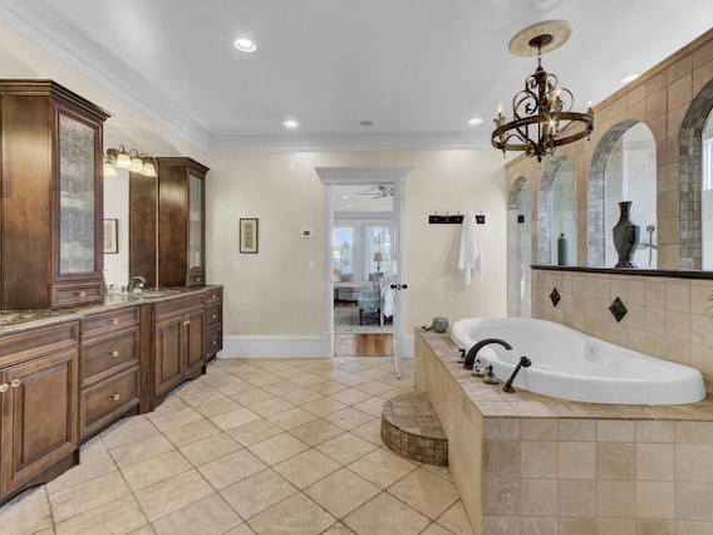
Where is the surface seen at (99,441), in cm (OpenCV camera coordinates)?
(-165, 112, 225)

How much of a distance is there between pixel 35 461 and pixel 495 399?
7.31ft

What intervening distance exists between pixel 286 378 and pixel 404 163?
2720 mm

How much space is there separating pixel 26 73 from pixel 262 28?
143cm

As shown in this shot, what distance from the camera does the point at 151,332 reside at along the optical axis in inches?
105

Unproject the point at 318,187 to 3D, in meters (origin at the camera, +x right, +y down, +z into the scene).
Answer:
(-0.45, -0.95, 4.03)

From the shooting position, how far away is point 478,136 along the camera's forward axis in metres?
3.85

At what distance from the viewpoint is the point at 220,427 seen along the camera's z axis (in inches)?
94.8

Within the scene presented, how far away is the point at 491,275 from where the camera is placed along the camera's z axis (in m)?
3.98

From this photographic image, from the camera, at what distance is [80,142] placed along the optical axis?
7.43 ft

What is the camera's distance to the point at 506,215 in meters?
3.95

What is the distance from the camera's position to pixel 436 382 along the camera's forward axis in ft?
7.03

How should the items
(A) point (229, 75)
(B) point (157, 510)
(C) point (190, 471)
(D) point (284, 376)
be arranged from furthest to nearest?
(D) point (284, 376), (A) point (229, 75), (C) point (190, 471), (B) point (157, 510)

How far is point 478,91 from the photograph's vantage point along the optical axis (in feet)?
9.48

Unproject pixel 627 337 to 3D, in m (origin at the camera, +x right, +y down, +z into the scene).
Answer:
(1.70, 0.44, 2.05)

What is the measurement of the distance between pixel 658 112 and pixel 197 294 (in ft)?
12.6

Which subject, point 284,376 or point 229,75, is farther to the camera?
point 284,376

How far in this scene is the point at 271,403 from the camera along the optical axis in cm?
278

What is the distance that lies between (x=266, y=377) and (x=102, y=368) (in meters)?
1.45

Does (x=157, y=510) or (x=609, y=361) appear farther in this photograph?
(x=609, y=361)

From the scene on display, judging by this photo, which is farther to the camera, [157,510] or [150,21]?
[150,21]

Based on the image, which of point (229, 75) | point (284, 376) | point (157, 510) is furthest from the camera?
point (284, 376)

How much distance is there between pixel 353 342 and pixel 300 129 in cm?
280
